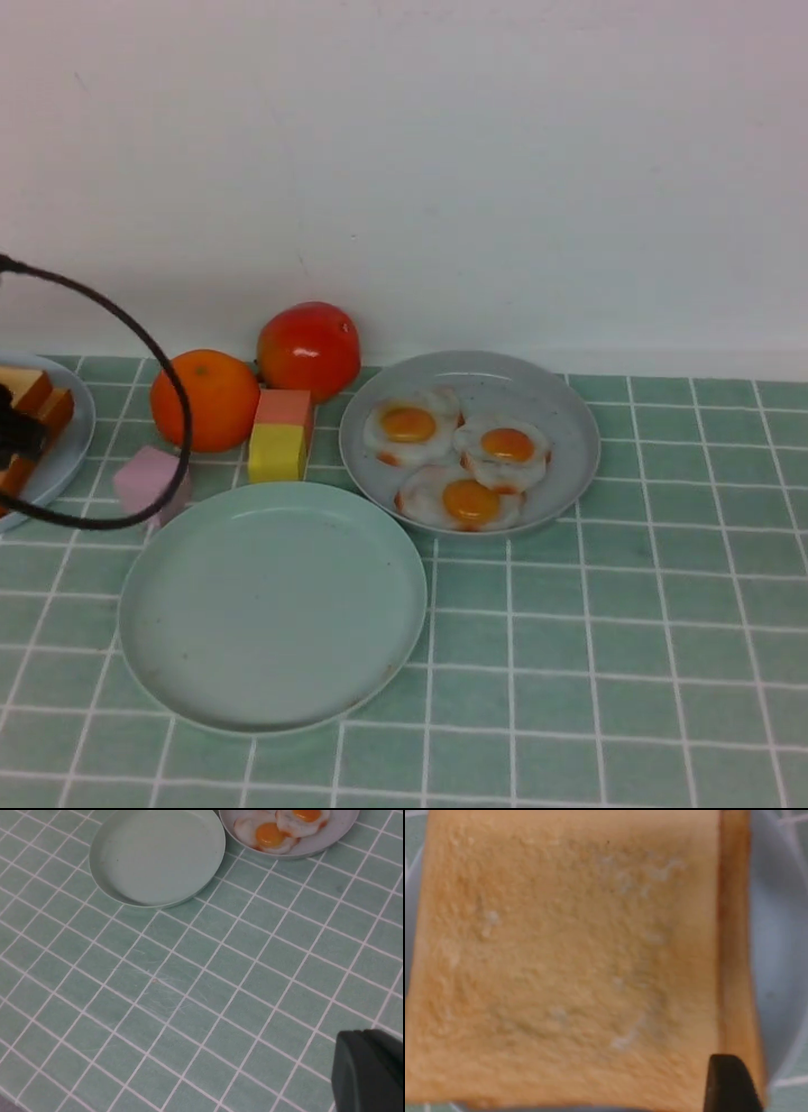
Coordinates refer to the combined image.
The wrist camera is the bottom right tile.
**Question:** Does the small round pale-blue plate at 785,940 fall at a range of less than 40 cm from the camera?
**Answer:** yes

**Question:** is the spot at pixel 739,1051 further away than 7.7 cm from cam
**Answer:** yes

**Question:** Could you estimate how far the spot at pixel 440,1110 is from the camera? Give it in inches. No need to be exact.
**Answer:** 9 in

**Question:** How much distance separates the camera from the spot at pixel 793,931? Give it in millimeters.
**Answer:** 202 mm

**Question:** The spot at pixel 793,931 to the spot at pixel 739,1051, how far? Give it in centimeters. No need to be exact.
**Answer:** 7 cm

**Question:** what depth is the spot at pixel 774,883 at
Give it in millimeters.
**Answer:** 206 mm

